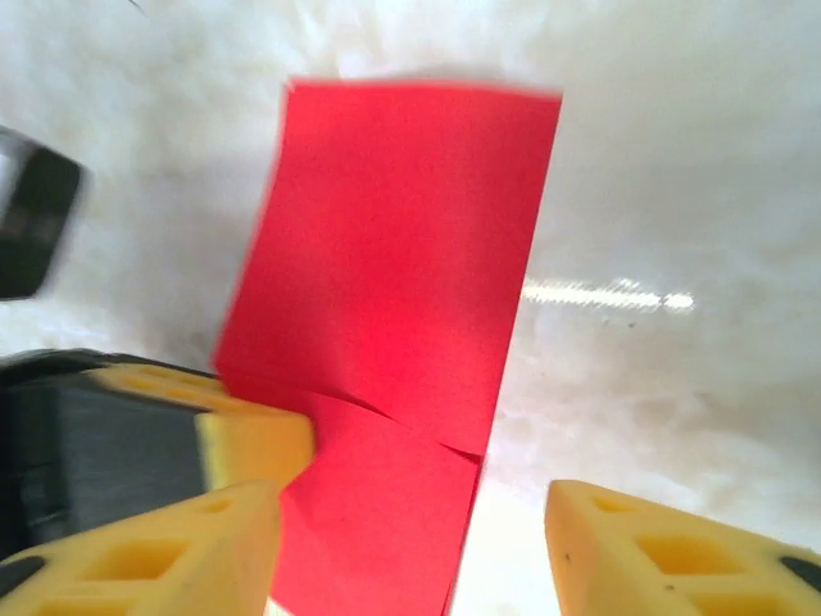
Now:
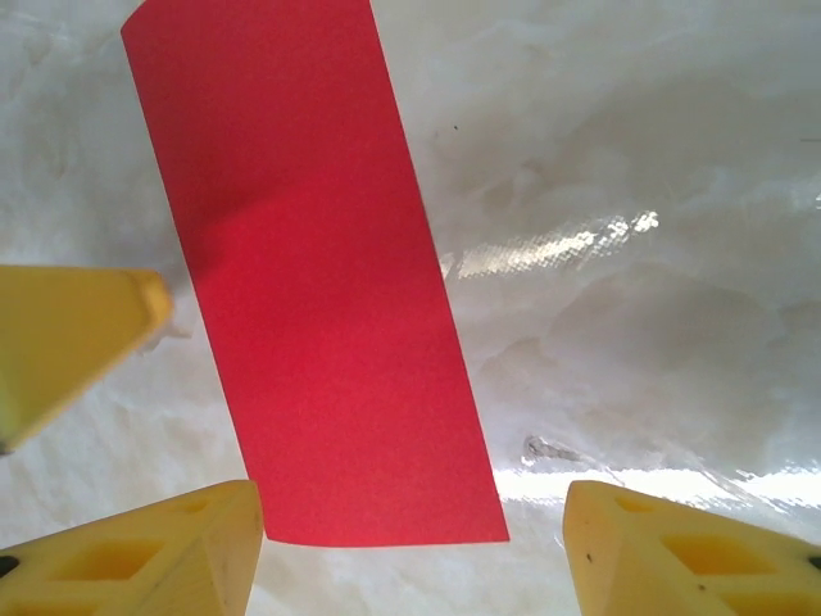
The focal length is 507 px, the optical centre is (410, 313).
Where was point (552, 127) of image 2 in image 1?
[740, 372]
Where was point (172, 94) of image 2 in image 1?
[319, 155]
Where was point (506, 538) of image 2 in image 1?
out of view
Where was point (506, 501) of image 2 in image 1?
out of view
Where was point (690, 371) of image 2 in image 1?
out of view
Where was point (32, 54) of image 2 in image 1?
[179, 53]
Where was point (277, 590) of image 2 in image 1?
out of view
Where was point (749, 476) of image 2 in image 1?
out of view
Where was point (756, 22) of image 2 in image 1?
out of view
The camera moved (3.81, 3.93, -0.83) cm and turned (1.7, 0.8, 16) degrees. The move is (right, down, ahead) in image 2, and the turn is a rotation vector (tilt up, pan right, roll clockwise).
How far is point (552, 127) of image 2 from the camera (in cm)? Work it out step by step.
In image 1: (740, 372)
Lens distortion: small
Corrected for the turn = (740, 372) rotated by (-1.7, -0.8, -16) degrees = (736, 295)
Parallax in x = 736 - 552 = 184 px
Pixels from centre = 736 - 410 = 326 px
Depth = (focal length * move right - pixels from centre * move ahead) / parallax = (507 * 3.81 - 326 * (-0.83)) / 184 = (1931.67 - (-270.58)) / 184 = 2202.25 / 184 = 12.0 cm
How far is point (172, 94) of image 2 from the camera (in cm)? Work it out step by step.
In image 1: (319, 155)
Lens distortion: small
Corrected for the turn = (319, 155) rotated by (-1.7, -0.8, -16) degrees = (275, 203)
Parallax in y = 203 - 94 = 109 px
Pixels from centre = 203 - 313 = -110 px
Depth = (focal length * move down - pixels from centre * move ahead) / parallax = (507 * 3.93 - (-110) * (-0.83)) / 109 = (1992.51 - 91.3) / 109 = 1901.21 / 109 = 17.4 cm
